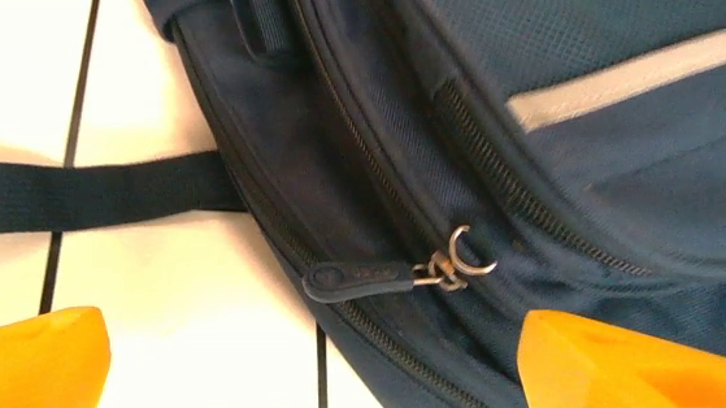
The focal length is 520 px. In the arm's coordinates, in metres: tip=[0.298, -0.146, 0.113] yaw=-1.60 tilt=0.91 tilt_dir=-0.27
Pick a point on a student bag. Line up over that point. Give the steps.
Student bag: at (518, 26)
Where the gripper would land: (226, 351)
Error right in the picture ≈ 0.063 m
Error up in the picture ≈ 0.084 m
Picture right, in the arm's axes = (cos(yaw), sin(yaw)) = (cos(-1.60), sin(-1.60)) = (-0.029, -1.000)
Picture up, in the arm's axes = (-sin(yaw), cos(yaw)) = (1.000, -0.029)
Move = error right × picture right + error up × picture up = 0.063 × (-0.029, -1.000) + 0.084 × (1.000, -0.029) = (0.082, -0.065) m
New position = tip + move = (0.298, -0.146) + (0.082, -0.065) = (0.380, -0.211) m
Length of the move = √(0.082² + (-0.065)²) = 0.105 m
Lined up before the move (within 0.02 m)? 0.105 ≥ 0.02, so no
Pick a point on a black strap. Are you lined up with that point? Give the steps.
Black strap: at (65, 196)
Where the gripper would land: (226, 351)
Error right in the picture ≈ -0.064 m
Error up in the picture ≈ 0.051 m
Picture right, in the arm's axes = (cos(yaw), sin(yaw)) = (cos(-1.60), sin(-1.60)) = (-0.029, -1.000)
Picture up, in the arm's axes = (-sin(yaw), cos(yaw)) = (1.000, -0.029)
Move = error right × picture right + error up × picture up = -0.064 × (-0.029, -1.000) + 0.051 × (1.000, -0.029) = (0.053, 0.063) m
New position = tip + move = (0.298, -0.146) + (0.053, 0.063) = (0.351, -0.083) m
Length of the move = √(0.053² + 0.063²) = 0.082 m
Lined up (within 0.02 m)? 0.082 ≥ 0.02, so no
